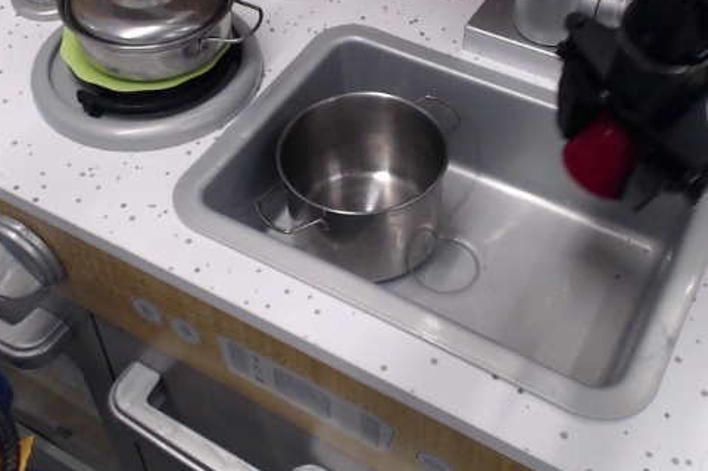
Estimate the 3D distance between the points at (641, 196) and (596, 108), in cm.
5.9
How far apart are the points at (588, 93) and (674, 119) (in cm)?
5.3
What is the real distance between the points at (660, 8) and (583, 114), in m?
0.12
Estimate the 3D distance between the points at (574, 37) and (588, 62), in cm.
1.4
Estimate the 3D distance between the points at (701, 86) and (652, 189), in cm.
5.1
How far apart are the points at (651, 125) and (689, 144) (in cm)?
1.8
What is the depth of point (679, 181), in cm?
40.8
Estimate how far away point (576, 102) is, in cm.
44.1
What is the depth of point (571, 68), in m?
0.43
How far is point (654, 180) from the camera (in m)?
0.41
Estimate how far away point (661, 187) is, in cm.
40.8
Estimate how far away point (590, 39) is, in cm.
42.1
